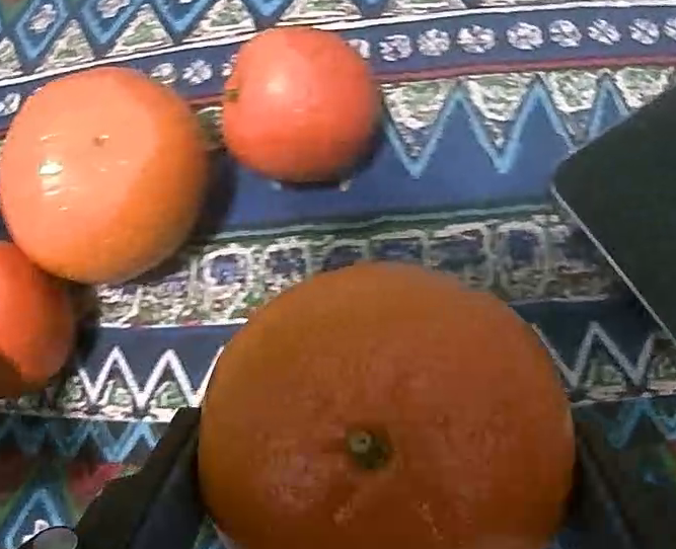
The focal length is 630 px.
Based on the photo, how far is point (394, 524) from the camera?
0.265ft

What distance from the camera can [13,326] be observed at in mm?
161

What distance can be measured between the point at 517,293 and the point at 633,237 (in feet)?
0.12

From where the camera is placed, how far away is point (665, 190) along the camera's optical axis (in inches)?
6.38

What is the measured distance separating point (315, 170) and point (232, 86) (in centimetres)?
3.4

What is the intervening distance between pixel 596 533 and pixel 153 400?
5.43 inches

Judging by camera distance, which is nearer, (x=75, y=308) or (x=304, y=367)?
(x=304, y=367)

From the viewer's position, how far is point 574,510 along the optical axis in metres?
0.09

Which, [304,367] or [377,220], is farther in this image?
[377,220]

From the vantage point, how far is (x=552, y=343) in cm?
16.5

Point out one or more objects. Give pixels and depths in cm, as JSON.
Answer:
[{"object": "held orange", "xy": [386, 447], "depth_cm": 8.2}]

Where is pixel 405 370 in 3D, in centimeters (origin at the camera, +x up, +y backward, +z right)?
(-1.3, -8.7, 0.9)

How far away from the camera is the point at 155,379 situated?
18.5cm

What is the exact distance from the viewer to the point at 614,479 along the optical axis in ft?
0.28

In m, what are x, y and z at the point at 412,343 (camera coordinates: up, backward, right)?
(-0.010, -0.090, 0.011)

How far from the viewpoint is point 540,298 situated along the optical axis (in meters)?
0.17

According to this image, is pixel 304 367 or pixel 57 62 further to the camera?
pixel 57 62

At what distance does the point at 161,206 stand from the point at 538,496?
122 mm
